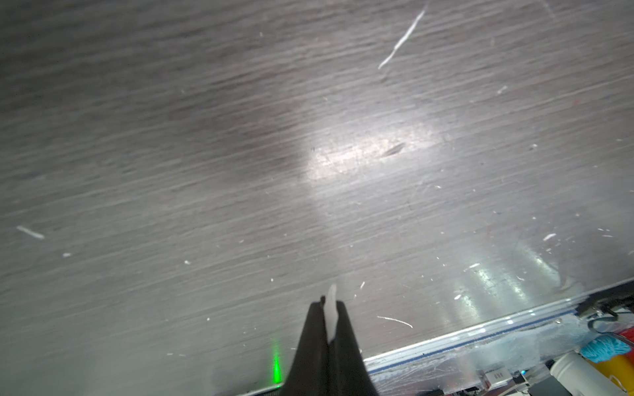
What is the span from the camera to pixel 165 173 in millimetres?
97

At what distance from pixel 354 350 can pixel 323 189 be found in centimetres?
7.0

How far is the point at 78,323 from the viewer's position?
148 millimetres

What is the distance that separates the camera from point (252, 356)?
0.237 metres

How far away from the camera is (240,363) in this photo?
242 mm

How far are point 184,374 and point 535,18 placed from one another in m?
0.363

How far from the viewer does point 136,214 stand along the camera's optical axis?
0.349 ft

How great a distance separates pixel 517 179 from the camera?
146 mm

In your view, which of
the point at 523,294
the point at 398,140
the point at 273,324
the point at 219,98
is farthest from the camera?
the point at 523,294

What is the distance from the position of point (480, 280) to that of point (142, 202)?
0.294m

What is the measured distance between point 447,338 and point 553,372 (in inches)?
24.69

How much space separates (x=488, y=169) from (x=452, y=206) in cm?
2.9

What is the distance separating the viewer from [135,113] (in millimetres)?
81

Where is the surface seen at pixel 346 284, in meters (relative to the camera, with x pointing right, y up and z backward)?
(0.020, -0.074, -0.183)

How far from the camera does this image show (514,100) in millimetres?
109

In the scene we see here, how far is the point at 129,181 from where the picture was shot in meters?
0.096

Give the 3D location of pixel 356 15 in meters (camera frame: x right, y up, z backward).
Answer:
(0.011, 0.056, -0.076)

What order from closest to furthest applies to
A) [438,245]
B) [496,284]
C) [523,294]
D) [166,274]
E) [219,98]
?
1. [219,98]
2. [166,274]
3. [438,245]
4. [496,284]
5. [523,294]

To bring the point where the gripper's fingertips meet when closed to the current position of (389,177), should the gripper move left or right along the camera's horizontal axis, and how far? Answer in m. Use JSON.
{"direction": "right", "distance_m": 0.037}

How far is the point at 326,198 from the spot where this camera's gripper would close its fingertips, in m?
0.053

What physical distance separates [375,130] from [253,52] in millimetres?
59

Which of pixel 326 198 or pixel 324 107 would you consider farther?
pixel 326 198

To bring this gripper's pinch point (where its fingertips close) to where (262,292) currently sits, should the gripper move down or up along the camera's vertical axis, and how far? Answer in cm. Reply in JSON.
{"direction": "down", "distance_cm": 2.2}

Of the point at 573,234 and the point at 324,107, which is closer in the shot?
the point at 324,107

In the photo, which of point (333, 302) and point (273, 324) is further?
point (273, 324)

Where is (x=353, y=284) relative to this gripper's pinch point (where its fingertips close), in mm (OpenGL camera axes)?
(25, -24, -90)

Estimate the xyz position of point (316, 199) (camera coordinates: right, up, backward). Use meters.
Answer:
(-0.003, -0.005, -0.121)
